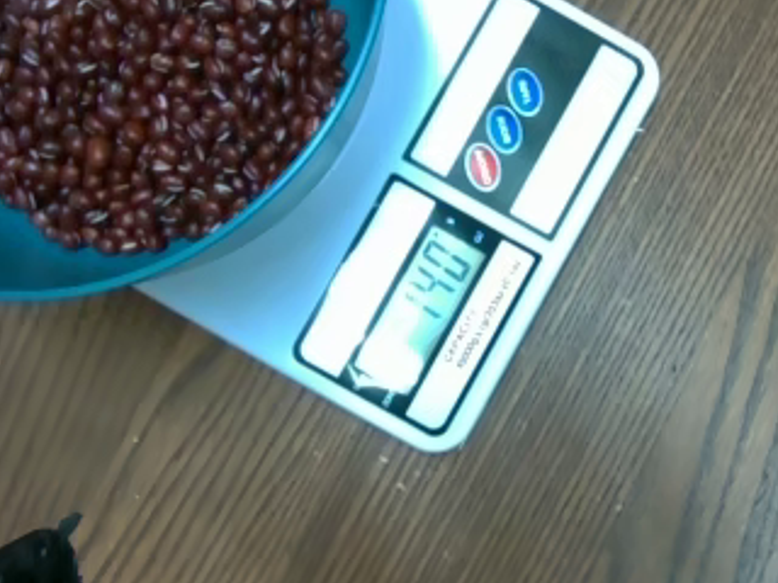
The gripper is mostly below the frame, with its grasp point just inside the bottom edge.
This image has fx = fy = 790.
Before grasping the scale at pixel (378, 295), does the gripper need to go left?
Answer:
yes
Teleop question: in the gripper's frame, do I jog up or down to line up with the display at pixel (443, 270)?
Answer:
down
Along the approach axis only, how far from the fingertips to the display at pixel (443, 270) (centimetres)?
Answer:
approx. 16.2 cm
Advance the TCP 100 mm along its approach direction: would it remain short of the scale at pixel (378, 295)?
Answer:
yes
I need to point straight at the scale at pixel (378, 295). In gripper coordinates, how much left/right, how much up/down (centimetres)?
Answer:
2.9 cm to the left; 3.8 cm down
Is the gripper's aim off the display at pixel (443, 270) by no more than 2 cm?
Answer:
no
